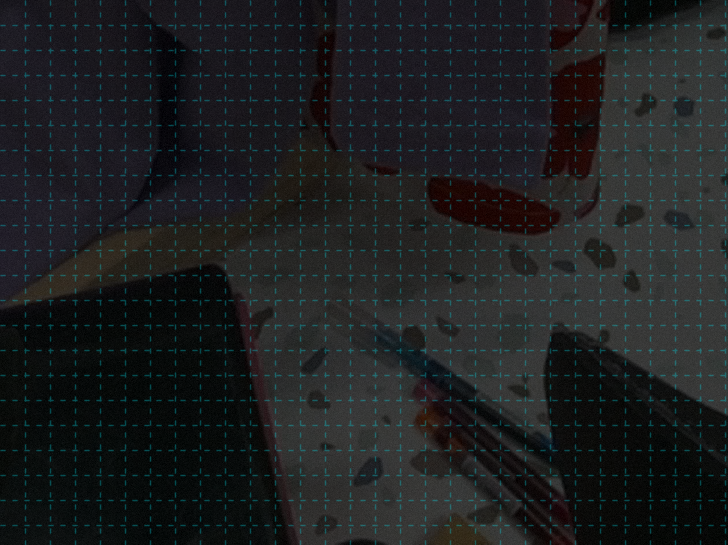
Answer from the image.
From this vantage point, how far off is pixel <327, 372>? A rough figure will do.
423 millimeters
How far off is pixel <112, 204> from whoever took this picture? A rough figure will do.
389 millimeters
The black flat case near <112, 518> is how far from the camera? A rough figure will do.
200 millimeters
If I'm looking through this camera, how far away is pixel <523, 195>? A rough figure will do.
347 millimeters
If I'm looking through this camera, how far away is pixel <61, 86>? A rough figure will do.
367 millimeters
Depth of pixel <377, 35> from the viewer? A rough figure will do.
248 millimeters
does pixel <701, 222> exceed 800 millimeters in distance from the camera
No
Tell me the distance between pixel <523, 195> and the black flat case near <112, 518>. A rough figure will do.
205 millimeters
